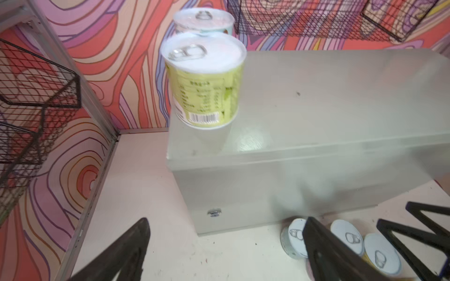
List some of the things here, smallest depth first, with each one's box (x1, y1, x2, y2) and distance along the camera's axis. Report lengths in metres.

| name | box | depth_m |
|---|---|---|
| white-lidded tin can | [160, 33, 247, 129] | 0.121 |
| grey metal box | [167, 49, 450, 234] | 0.173 |
| white-lidded tin can | [173, 7, 235, 35] | 0.189 |
| white-lidded tin can | [280, 218, 308, 259] | 0.365 |
| white-lidded tin can | [330, 219, 364, 257] | 0.384 |
| black wire basket | [227, 0, 438, 42] | 0.472 |

